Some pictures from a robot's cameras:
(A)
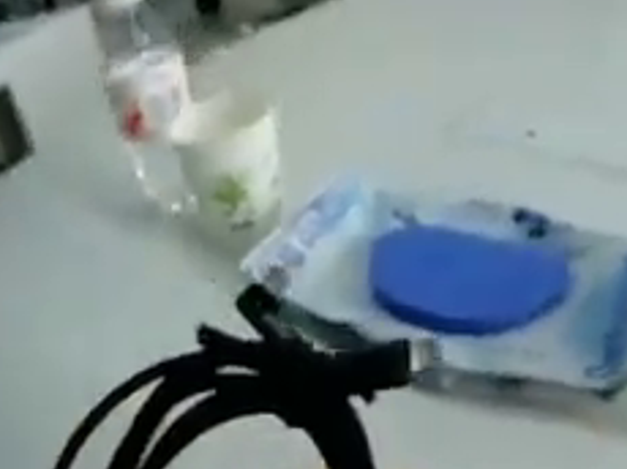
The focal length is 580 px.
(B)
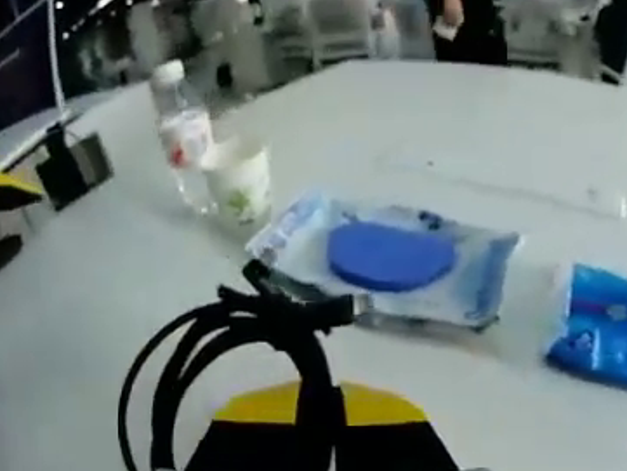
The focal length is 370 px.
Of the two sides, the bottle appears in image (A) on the left.
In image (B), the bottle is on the left.
